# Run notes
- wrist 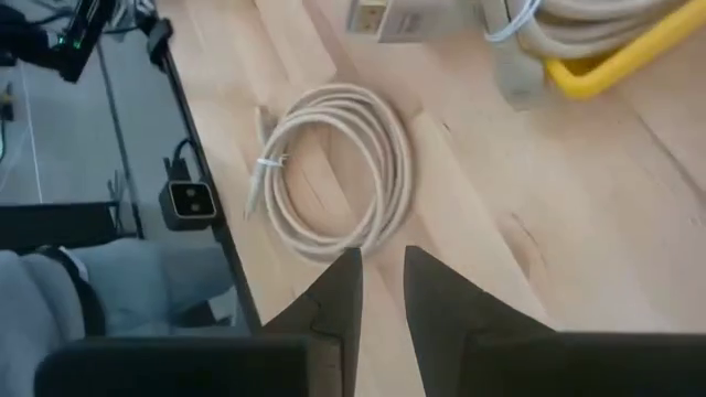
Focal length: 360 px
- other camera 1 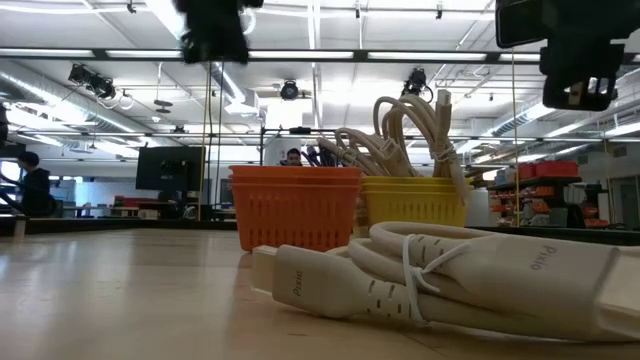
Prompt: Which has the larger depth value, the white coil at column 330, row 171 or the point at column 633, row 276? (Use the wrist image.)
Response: The white coil at column 330, row 171.

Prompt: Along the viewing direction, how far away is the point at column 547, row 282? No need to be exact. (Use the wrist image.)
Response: 206 mm.

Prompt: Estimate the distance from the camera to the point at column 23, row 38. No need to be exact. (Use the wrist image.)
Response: 576 mm.

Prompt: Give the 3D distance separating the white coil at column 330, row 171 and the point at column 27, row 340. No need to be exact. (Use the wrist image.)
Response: 503 mm.

